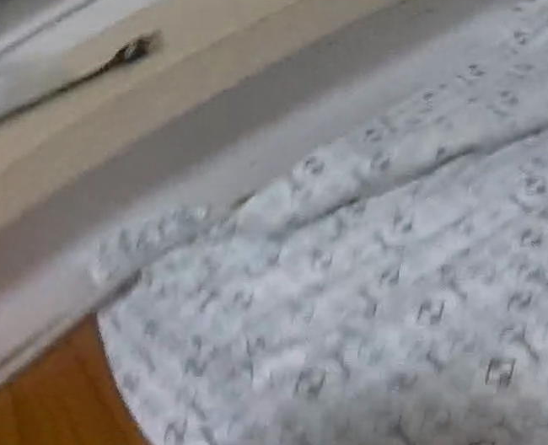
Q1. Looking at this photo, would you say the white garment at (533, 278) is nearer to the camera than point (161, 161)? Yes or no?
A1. Yes.

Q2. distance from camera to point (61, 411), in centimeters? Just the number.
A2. 29.3

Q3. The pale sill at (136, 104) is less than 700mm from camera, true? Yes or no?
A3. Yes.

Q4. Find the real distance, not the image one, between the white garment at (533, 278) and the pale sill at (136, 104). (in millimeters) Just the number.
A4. 194

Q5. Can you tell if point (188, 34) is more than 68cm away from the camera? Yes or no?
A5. No.

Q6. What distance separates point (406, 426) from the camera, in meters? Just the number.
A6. 0.211

